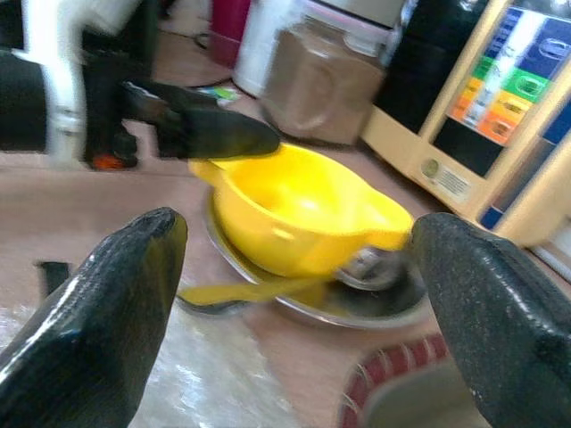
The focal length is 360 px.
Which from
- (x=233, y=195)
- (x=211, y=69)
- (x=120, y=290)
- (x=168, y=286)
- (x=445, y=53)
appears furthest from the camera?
(x=211, y=69)

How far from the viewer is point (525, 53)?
29.3 cm

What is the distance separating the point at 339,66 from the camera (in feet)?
1.249

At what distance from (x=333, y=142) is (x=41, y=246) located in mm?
326

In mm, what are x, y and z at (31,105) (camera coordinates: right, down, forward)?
(-112, -46, 158)

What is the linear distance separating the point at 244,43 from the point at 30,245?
437 mm

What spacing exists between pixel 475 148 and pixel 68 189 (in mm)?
338

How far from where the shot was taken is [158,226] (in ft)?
0.268

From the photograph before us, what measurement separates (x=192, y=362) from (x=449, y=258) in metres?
0.122

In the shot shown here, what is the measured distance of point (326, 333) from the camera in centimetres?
20.6

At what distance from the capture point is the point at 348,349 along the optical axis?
0.663ft

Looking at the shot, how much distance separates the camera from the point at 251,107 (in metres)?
0.495

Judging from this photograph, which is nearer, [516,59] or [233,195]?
[233,195]

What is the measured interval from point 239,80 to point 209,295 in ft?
1.488

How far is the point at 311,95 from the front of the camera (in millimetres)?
395

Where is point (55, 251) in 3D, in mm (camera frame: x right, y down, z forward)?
(-126, 24, 197)

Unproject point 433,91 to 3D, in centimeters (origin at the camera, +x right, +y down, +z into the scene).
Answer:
(15.3, -12.0, 36.6)

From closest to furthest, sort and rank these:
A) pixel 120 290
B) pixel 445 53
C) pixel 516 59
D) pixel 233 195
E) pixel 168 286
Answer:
pixel 120 290
pixel 168 286
pixel 233 195
pixel 516 59
pixel 445 53

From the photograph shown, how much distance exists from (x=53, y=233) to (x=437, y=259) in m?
0.211

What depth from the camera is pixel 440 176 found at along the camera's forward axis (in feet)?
1.181

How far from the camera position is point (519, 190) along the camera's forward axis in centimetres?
30.1

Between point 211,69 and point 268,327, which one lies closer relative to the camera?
point 268,327
